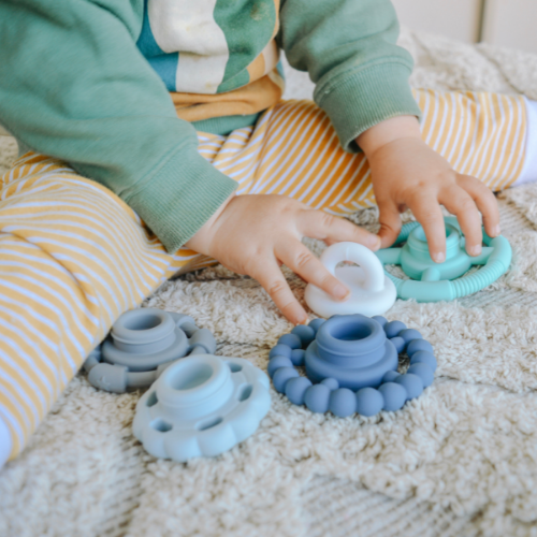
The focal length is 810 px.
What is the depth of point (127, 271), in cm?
51.3
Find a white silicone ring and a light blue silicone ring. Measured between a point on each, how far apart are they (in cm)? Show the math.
White silicone ring: at (356, 280), depth ~ 54.1 cm
Light blue silicone ring: at (447, 271), depth ~ 55.9 cm
Difference in the image plane ~ 6.6 cm
Depth difference = 55.9 - 54.1 = 1.8 cm
Straight-line distance = sqrt(difference in the image plane**2 + depth difference**2) = sqrt(6.6**2 + 1.8**2) = 6.8 cm
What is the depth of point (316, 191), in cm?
64.8
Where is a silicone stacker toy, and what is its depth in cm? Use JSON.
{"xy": [351, 364], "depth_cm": 45.0}
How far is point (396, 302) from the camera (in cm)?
53.5
